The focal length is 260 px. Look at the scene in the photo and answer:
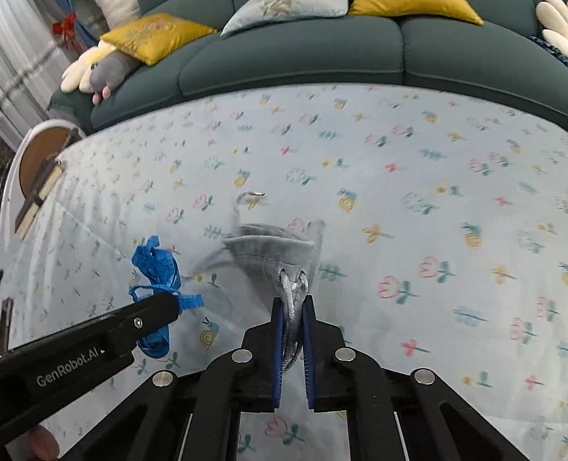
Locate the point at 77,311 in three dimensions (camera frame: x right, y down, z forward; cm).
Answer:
(-22.8, 8.5, 20.4)

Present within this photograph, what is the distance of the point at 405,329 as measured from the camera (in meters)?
0.129

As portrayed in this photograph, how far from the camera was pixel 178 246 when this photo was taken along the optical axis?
0.673ft

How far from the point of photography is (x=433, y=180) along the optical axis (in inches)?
6.83

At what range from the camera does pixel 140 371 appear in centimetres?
15.5

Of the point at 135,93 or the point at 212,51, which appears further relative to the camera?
the point at 135,93

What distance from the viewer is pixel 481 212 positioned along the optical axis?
5.85 inches

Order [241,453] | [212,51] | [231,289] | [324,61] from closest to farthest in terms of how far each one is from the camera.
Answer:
[241,453] < [231,289] < [324,61] < [212,51]

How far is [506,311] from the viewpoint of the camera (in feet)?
0.363

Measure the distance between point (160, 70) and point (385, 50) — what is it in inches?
31.02

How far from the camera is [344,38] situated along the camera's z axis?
1.675 ft

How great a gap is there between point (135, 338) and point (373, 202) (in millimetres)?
172

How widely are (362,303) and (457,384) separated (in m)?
0.080

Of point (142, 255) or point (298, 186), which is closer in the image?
point (142, 255)

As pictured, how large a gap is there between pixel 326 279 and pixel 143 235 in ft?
0.591

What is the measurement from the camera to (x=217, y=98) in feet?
1.095

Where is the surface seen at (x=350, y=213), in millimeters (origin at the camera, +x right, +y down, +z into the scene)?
(47, -12, 179)

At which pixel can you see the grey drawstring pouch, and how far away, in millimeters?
(274, 250), 128 millimeters
